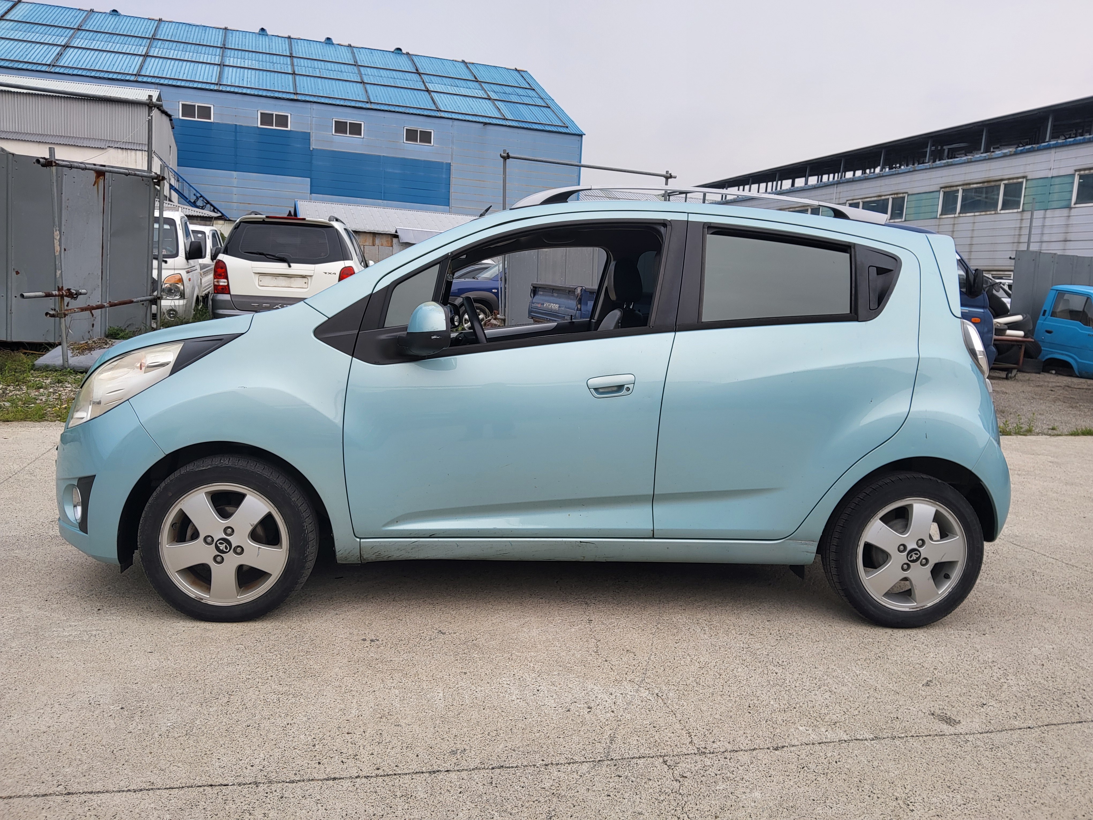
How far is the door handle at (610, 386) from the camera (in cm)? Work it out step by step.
Opposite edges: (587, 386), (634, 381)
Actual size ≈ 15.9 cm
Size in the image = √((634 − 587)² + (386 − 381)²) = 47 px
Focal length ≈ 820 px
Distance from the camera = focal length × actual size / size in the image = 820 × 15.9 / 47 = 277.4 cm
